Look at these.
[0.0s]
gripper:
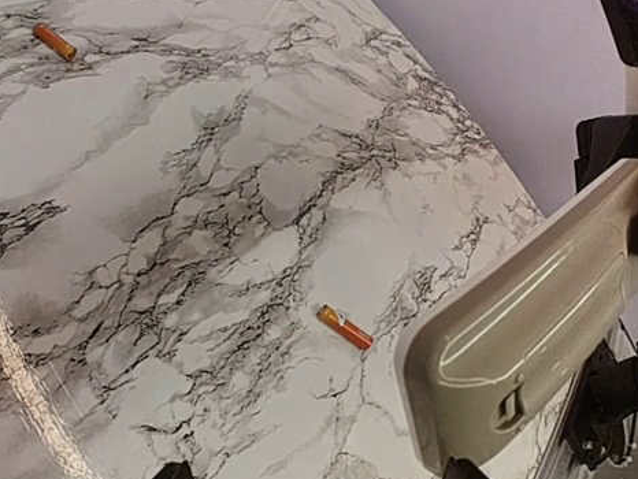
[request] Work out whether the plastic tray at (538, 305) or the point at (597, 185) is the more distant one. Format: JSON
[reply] {"answer": "point at (597, 185)"}
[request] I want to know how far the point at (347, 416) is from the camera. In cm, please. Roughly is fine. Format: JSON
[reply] {"answer_cm": 28}
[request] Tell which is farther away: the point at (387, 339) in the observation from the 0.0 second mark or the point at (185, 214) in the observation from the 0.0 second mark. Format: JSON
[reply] {"answer": "point at (387, 339) in the observation from the 0.0 second mark"}
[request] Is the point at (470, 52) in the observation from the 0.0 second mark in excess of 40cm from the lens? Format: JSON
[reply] {"answer": true}
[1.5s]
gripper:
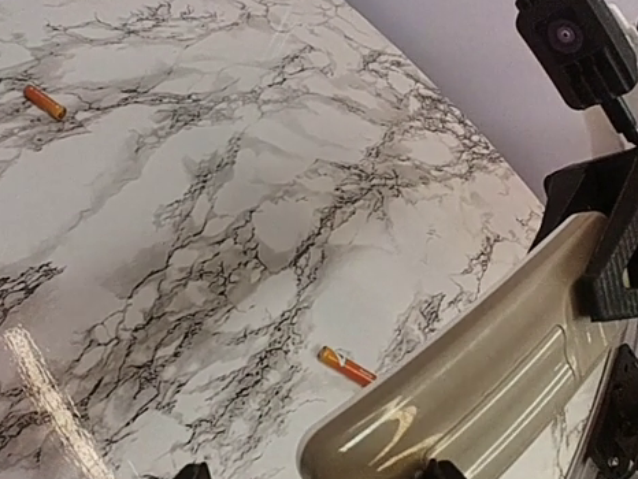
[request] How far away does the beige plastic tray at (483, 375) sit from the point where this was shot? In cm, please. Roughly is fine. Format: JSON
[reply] {"answer_cm": 10}
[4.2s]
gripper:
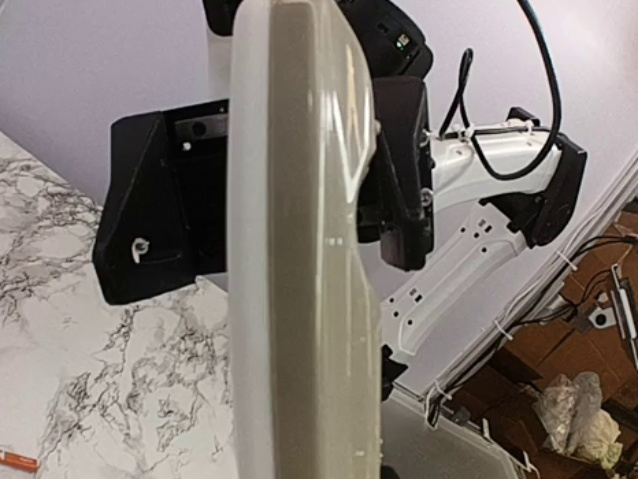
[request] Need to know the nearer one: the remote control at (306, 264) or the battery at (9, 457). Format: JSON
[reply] {"answer": "remote control"}
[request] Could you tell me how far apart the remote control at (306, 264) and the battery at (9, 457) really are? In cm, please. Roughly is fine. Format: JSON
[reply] {"answer_cm": 34}
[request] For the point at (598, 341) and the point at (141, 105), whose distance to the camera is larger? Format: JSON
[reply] {"answer": "point at (598, 341)"}
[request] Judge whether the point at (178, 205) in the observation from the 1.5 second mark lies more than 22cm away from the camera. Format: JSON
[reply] {"answer": true}
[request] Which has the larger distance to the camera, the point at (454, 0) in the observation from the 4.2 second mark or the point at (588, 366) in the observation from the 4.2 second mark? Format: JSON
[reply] {"answer": "point at (588, 366) in the observation from the 4.2 second mark"}
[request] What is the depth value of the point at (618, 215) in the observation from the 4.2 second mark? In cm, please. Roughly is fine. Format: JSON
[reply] {"answer_cm": 67}
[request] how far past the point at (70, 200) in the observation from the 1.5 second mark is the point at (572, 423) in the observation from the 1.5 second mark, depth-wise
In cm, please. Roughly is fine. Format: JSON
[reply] {"answer_cm": 11}
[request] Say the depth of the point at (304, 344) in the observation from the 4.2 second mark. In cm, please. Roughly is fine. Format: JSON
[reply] {"answer_cm": 6}
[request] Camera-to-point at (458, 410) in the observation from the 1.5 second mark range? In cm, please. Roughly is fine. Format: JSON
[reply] {"answer_cm": 10}
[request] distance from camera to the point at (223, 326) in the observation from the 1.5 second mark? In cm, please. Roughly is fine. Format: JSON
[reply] {"answer_cm": 29}
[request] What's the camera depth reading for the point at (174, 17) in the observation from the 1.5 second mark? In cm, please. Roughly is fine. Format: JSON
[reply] {"answer_cm": 45}
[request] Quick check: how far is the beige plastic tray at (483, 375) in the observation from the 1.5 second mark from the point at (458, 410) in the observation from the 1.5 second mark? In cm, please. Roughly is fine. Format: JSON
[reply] {"answer_cm": 1}
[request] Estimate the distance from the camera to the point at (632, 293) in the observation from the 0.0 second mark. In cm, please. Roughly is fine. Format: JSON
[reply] {"answer_cm": 13}
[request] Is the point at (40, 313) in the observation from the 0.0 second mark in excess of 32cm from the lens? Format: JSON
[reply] {"answer": false}
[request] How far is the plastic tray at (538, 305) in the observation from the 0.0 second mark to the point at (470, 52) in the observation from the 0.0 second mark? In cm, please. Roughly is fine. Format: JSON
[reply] {"answer_cm": 63}
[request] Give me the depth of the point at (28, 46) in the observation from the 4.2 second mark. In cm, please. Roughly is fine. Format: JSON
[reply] {"answer_cm": 60}
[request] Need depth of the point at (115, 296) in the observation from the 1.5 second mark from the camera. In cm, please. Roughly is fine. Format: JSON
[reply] {"answer_cm": 26}
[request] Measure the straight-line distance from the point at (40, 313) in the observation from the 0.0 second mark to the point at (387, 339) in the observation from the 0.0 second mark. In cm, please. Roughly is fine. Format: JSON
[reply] {"answer_cm": 24}
